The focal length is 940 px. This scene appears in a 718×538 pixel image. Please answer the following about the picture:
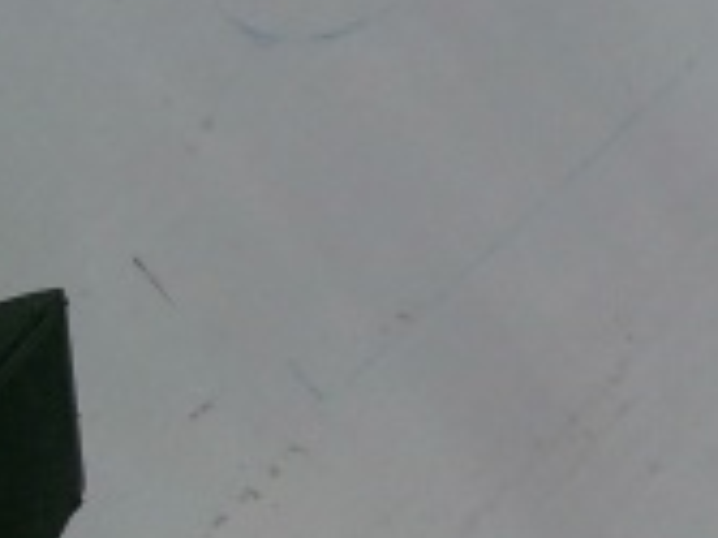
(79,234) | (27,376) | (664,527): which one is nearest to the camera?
(27,376)

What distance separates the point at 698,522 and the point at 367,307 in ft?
0.398

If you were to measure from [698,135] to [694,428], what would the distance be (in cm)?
8.8

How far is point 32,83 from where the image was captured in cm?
25.8

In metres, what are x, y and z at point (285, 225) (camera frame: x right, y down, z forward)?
(-0.020, -0.012, 0.266)

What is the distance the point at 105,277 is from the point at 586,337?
0.459 feet

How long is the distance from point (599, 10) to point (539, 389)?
0.370 ft

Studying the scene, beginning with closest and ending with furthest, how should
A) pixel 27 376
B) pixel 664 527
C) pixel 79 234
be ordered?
pixel 27 376 → pixel 79 234 → pixel 664 527

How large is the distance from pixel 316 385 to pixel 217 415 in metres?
0.029

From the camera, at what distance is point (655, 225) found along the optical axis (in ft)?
0.912

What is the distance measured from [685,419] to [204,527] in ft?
0.480

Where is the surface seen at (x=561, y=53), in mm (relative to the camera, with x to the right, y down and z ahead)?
(59, -63, 274)

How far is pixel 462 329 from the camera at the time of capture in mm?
272

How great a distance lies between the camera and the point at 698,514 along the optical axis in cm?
28.1

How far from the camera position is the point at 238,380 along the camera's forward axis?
0.871 feet

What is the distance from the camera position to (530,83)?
27.3 centimetres

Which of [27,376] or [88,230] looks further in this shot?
[88,230]

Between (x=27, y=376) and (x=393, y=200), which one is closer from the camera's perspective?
(x=27, y=376)

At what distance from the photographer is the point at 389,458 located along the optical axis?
271mm

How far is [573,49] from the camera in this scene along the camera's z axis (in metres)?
0.274

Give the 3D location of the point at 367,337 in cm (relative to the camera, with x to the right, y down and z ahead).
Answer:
(0.3, 2.0, 26.9)

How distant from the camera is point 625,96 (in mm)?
276
